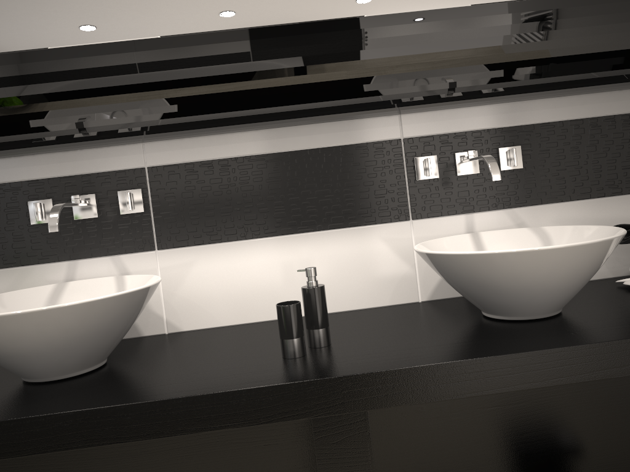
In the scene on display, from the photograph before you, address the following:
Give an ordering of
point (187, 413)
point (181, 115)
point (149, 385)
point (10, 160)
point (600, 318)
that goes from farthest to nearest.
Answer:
1. point (10, 160)
2. point (181, 115)
3. point (600, 318)
4. point (149, 385)
5. point (187, 413)

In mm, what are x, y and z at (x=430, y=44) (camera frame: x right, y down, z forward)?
(337, -505, 1585)

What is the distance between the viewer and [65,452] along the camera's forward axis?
1626mm

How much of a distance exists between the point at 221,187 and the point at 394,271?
647mm

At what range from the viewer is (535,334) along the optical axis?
1.32m

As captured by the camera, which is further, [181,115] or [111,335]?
[181,115]

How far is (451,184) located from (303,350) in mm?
817

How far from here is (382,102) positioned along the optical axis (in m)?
1.69

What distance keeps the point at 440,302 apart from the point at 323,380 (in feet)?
2.48

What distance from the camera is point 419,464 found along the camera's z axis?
1.68 metres

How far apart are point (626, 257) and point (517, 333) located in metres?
0.80

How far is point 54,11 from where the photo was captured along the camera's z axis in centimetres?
152

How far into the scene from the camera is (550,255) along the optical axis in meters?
1.28

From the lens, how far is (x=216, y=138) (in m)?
1.81

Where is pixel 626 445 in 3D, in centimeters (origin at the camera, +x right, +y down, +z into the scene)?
(98, 71, 171)

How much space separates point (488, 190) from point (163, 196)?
1091 mm

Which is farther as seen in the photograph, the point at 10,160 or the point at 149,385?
the point at 10,160

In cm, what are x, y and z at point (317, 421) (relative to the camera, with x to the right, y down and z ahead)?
(0, 44, 118)

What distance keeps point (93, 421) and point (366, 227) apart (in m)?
1.02

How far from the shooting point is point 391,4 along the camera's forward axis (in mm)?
1559

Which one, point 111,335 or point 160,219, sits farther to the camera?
point 160,219

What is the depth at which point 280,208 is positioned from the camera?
71.7 inches

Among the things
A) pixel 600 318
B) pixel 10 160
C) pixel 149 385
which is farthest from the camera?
pixel 10 160
